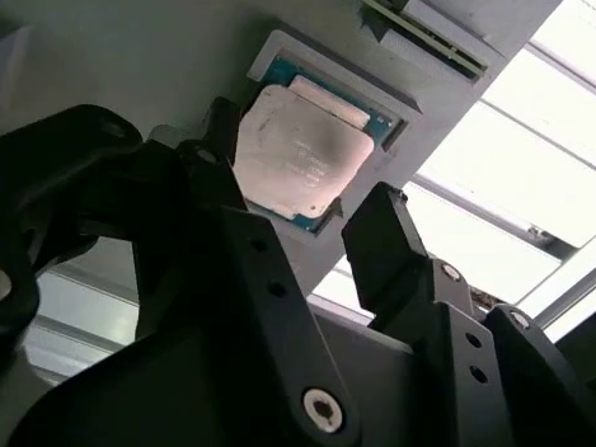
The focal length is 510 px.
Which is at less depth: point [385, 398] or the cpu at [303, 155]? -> Point [385, 398] is closer to the camera.
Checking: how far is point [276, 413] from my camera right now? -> Its depth is about 63 mm.
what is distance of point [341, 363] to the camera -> Approximately 84 mm.
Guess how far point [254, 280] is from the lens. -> 80 mm, roughly.
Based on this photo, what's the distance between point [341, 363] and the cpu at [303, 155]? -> Just about 97 mm.
